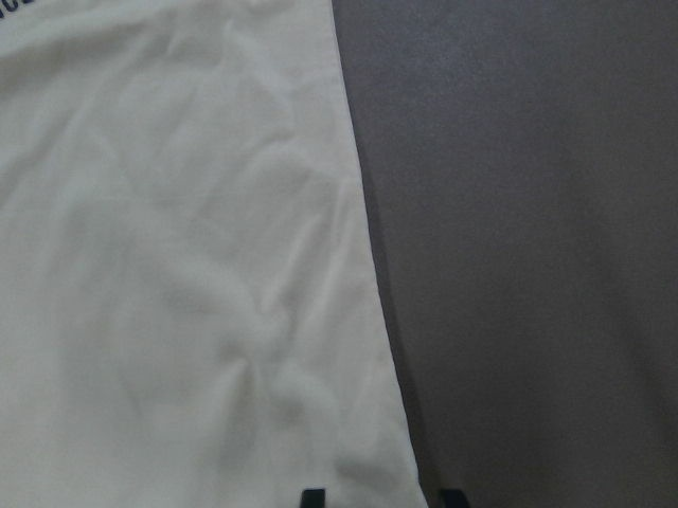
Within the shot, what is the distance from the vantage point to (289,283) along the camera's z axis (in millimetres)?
171

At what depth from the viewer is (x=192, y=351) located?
0.550 feet

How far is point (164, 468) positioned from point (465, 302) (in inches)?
4.49

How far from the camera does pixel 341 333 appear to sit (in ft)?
0.544

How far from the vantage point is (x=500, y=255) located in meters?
0.172

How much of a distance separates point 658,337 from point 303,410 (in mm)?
121

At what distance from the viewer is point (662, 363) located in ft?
0.530

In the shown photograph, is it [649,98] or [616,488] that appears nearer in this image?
[616,488]

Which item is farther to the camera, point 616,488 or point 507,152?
point 507,152

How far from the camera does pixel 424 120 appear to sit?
185 millimetres

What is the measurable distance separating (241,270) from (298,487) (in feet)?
0.242

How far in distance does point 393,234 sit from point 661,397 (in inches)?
4.04

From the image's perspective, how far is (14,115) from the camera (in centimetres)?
19.2

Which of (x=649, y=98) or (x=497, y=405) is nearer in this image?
(x=497, y=405)

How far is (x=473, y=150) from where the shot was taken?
0.181 metres

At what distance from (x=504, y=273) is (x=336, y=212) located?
0.207ft

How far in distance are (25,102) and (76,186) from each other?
44 millimetres

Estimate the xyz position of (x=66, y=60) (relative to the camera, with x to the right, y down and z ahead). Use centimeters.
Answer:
(-11.0, -7.7, 19.5)

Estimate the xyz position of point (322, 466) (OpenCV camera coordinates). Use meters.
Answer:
(-0.006, 0.068, 0.156)

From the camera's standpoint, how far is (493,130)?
182mm

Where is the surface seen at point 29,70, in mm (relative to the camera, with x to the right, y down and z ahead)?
(-124, -73, 195)
